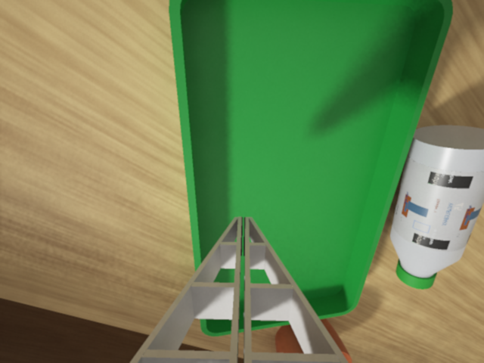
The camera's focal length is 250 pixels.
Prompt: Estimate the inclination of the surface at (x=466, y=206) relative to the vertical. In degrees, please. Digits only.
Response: 79

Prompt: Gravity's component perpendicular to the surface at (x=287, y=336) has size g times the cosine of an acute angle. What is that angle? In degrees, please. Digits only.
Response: 83

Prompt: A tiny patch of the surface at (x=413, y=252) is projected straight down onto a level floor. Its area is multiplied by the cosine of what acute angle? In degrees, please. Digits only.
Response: 61

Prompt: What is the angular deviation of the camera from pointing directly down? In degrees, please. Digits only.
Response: 28

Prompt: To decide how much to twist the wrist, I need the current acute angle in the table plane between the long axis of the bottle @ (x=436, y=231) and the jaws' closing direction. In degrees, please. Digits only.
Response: 82

